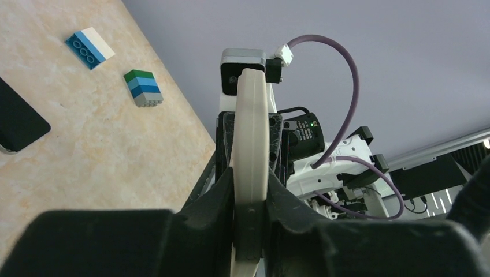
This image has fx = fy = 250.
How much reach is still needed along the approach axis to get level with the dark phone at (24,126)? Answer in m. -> Approximately 0.152 m.
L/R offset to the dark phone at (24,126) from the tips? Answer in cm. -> Maybe 31.3 cm to the left.
